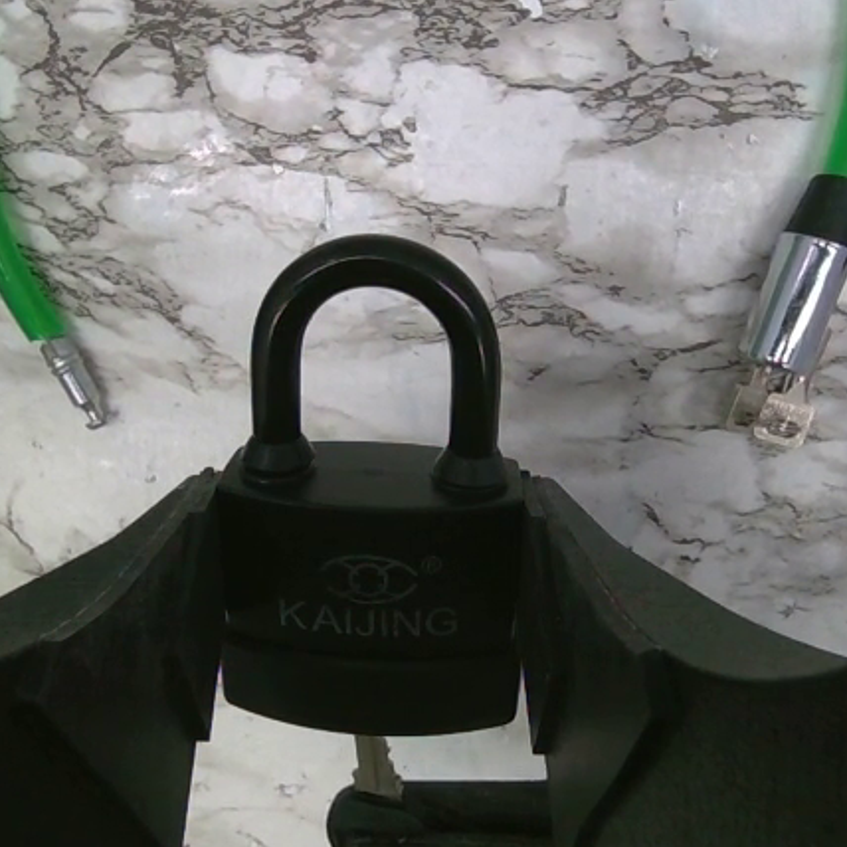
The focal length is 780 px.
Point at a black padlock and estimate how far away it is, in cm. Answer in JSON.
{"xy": [371, 555], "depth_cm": 12.8}
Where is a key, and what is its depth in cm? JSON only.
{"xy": [375, 774], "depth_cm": 16.5}
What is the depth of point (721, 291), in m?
0.247
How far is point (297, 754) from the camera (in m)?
0.293
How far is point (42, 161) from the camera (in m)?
0.248
